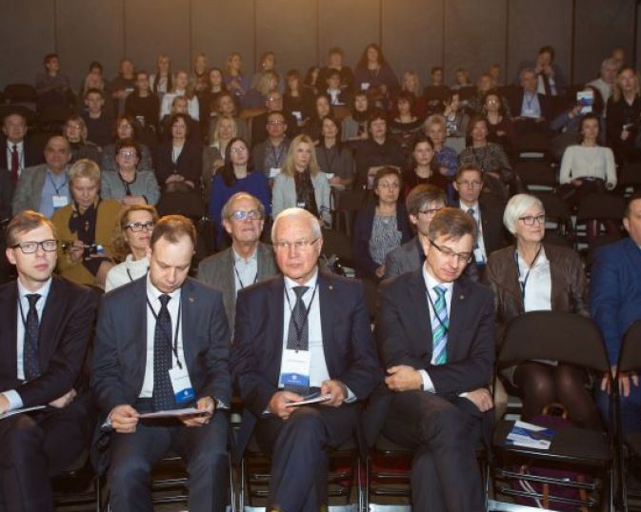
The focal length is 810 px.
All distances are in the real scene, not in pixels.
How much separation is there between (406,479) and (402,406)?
20.6 inches

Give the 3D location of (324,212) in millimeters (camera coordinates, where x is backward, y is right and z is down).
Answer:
(-7400, 35, -395)

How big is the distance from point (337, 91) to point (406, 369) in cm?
803

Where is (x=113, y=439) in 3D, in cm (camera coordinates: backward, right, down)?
(-340, -86, 77)

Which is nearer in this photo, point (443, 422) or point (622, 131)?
point (443, 422)

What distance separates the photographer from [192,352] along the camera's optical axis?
3.61m

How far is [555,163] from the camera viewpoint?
30.9 feet

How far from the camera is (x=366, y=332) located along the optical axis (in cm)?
375

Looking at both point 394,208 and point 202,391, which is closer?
point 202,391

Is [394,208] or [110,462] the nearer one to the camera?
[110,462]

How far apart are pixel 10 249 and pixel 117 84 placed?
870 cm

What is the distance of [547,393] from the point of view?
4.08 meters

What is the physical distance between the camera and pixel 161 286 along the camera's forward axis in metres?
3.58

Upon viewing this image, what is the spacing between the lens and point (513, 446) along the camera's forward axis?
357 centimetres

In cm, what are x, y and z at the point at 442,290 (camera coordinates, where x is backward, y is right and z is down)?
(-381, 57, 16)

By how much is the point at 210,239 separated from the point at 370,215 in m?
1.47

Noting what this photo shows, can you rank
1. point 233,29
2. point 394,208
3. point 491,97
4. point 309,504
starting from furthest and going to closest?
point 233,29, point 491,97, point 394,208, point 309,504

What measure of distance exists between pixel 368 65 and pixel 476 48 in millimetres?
3007

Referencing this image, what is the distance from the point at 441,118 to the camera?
8.04m

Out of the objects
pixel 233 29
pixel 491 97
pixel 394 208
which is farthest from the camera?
pixel 233 29

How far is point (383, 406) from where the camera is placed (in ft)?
12.1

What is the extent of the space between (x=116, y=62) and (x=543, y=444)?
39.5 feet

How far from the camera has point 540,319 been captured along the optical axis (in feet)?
13.2
